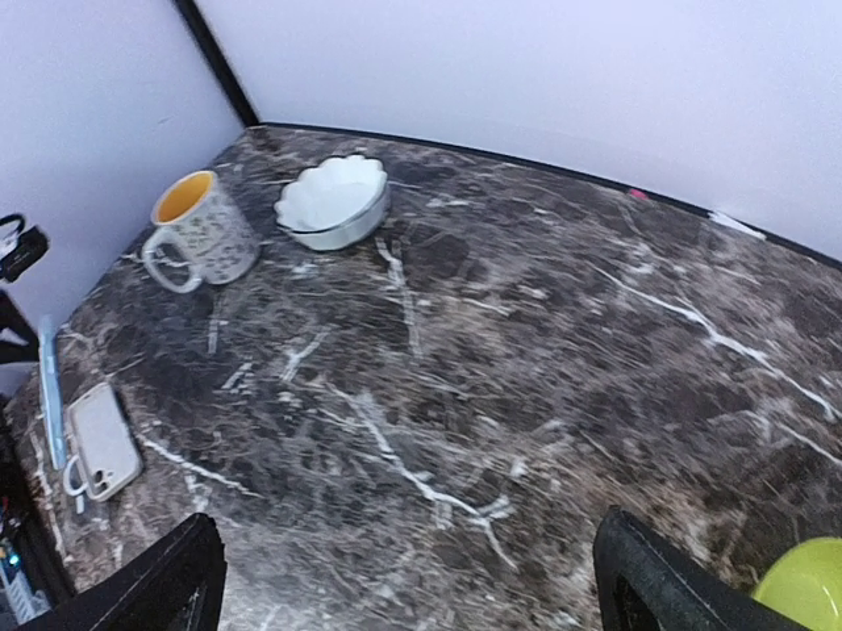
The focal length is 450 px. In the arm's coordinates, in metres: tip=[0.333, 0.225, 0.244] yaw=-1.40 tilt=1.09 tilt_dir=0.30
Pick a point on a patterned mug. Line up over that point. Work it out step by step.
Patterned mug: pixel (198, 217)
Spot straight below the gripper: (488, 581)
Error right in the picture ≈ -0.268 m
Error up in the picture ≈ 0.334 m
Picture right, in the arm's axes = (cos(yaw), sin(yaw)) = (cos(-1.40), sin(-1.40)) = (0.170, -0.985)
Picture up, in the arm's axes = (-sin(yaw), cos(yaw)) = (0.985, 0.170)
Move = error right × picture right + error up × picture up = -0.268 × (0.170, -0.985) + 0.334 × (0.985, 0.170) = (0.283, 0.321) m
Goal = tip + move = (0.333, 0.225) + (0.283, 0.321) = (0.616, 0.546) m
Distance to move = √(0.283² + 0.321²) = 0.428 m
Lined up before moving (within 0.02 m)? 0.428 ≥ 0.02, so no
